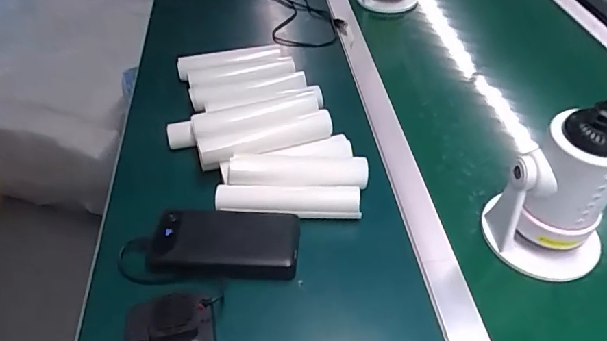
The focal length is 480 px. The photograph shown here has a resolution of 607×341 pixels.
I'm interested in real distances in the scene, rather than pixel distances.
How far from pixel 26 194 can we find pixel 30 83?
28.9 cm

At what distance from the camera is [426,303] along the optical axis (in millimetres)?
473

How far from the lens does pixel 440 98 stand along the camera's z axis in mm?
726

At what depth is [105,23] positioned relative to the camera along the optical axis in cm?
116.3

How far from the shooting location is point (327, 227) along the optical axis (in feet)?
1.790

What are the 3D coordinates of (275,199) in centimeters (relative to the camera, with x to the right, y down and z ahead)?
(-3.1, 3.3, 54.1)

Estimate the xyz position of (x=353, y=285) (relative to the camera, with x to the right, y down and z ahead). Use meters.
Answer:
(0.051, 0.120, 0.497)

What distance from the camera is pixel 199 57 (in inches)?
28.10

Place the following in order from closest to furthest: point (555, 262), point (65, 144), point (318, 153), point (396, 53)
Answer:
point (555, 262), point (318, 153), point (396, 53), point (65, 144)

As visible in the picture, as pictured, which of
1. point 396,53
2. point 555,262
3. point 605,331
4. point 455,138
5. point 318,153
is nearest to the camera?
point 555,262

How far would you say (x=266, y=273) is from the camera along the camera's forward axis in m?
0.495

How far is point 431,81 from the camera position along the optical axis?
0.768 metres

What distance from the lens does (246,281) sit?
0.496 m

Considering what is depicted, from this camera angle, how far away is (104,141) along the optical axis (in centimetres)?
108.3

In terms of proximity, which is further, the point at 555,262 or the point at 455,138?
the point at 455,138

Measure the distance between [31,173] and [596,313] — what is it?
1192 mm

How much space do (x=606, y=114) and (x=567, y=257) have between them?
0.171 meters

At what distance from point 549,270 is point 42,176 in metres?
1.076

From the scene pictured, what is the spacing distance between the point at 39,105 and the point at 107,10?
0.314 meters

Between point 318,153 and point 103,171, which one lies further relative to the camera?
point 103,171

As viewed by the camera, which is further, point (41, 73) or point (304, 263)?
point (41, 73)

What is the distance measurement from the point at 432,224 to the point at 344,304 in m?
0.428

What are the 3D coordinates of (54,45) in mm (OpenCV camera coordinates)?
(-614, -308, 1184)
